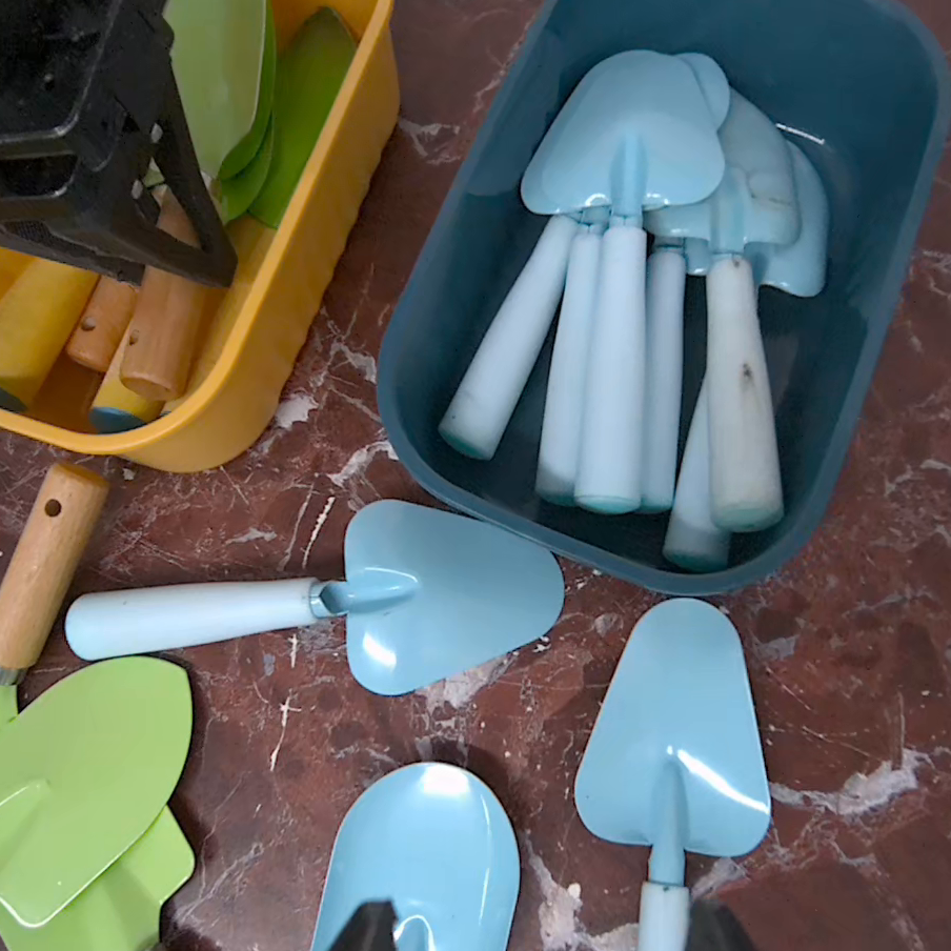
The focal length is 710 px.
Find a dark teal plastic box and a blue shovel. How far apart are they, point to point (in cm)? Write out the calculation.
Dark teal plastic box: pixel (828, 56), depth ≈ 30.7 cm
Blue shovel: pixel (674, 778), depth ≈ 28.1 cm
Gap across the image ≈ 29.2 cm
Depth gap = 30.7 - 28.1 = 2.6 cm
Distance = sqrt(gap across the image^2 + depth gap^2) = sqrt(29.2^2 + 2.6^2) = 29.3 cm
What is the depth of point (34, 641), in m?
0.298
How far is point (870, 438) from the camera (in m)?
0.312
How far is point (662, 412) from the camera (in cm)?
28.8
